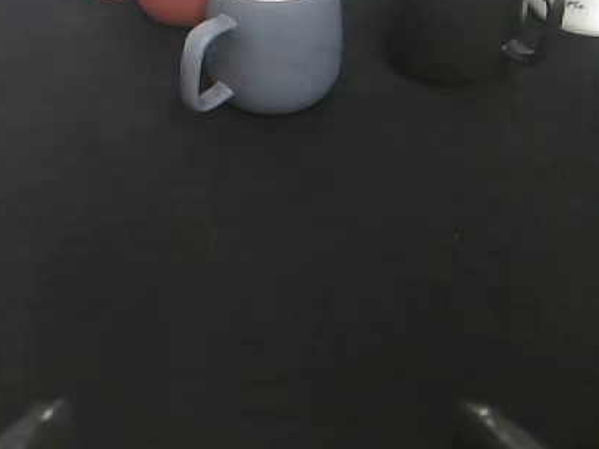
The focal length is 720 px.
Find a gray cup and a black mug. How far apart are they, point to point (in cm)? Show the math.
Gray cup: at (267, 43), depth ~ 43.7 cm
Black mug: at (457, 22), depth ~ 45.1 cm
Difference across the image ~ 11.9 cm
Depth difference = 45.1 - 43.7 = 1.4 cm
Straight-line distance = sqrt(difference across the image**2 + depth difference**2) = sqrt(11.9**2 + 1.4**2) = 12.0 cm
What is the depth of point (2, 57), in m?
0.520
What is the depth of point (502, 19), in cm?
45.1
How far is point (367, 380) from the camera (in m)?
0.328
